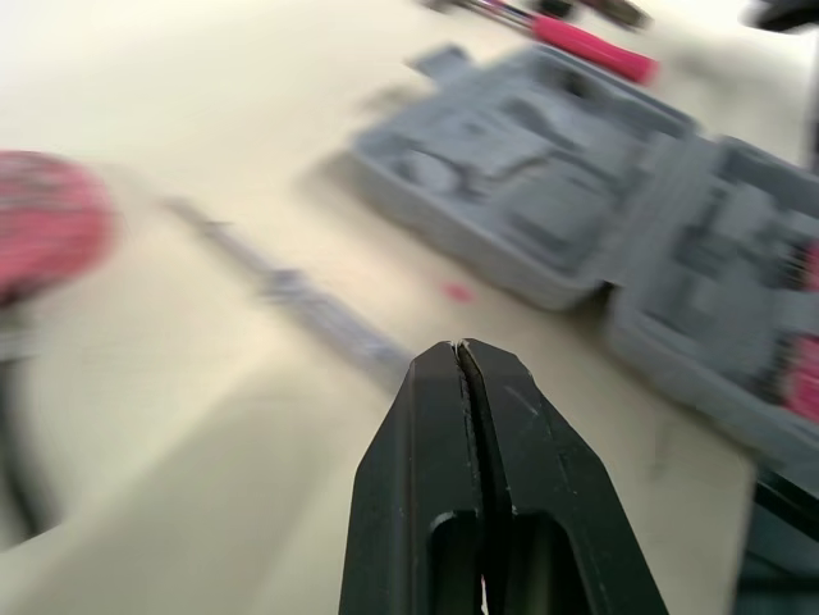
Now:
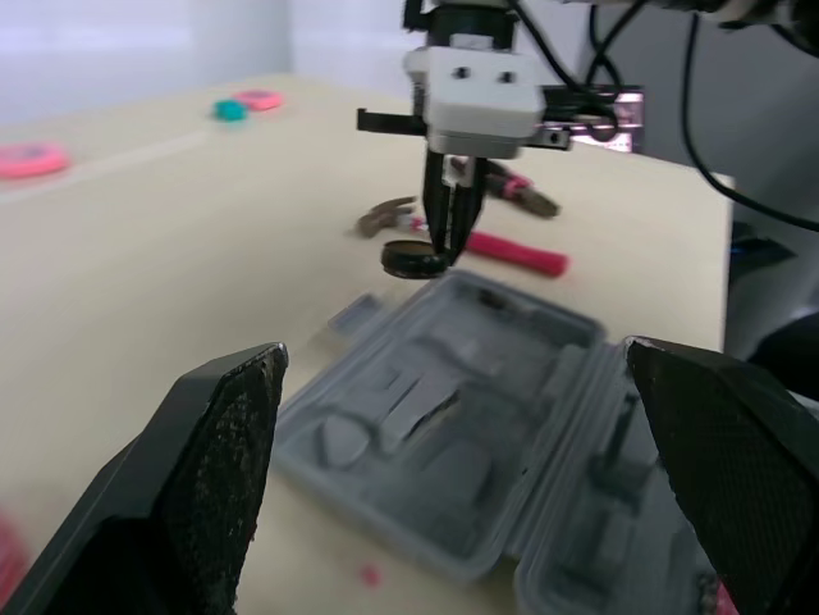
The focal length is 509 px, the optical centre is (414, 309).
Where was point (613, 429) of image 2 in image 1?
[706, 209]
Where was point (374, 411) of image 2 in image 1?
[461, 155]
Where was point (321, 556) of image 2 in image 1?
[410, 268]
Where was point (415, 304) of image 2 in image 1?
[500, 71]
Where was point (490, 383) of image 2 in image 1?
[577, 155]
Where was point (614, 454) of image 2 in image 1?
[704, 230]
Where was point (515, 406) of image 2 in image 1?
[603, 179]
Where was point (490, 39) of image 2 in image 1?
out of view
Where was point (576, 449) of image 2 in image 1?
[671, 216]
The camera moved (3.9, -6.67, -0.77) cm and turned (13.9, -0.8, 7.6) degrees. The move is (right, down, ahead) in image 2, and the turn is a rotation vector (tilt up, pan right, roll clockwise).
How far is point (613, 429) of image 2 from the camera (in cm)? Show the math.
Match in image 1: (706, 209)
Lens distortion: small
Corrected for the turn = (706, 209) rotated by (-13.9, 0.8, -7.6) degrees = (700, 296)
Disparity in y = 296 − 429 = -133 px
Pixels from centre = 296 − 309 = -13 px
Depth = (focal length × move down − pixels from centre × move ahead) / disparity = (509 × (-6.67) − (-13) × (-0.77)) / (-133) = (-3395.03 − 10.01) / (-133) = -3405.04 / (-133) = 25.6 cm
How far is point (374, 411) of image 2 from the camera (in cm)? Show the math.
Match in image 1: (461, 155)
Lens distortion: small
Corrected for the turn = (461, 155) rotated by (-13.9, 0.8, -7.6) degrees = (454, 277)
Disparity in y = 277 − 411 = -134 px
Pixels from centre = 277 − 309 = -32 px
Depth = (focal length × move down − pixels from centre × move ahead) / disparity = (509 × (-6.67) − (-32) × (-0.77)) / (-134) = (-3395.03 − 24.64) / (-134) = -3419.67 / (-134) = 25.5 cm
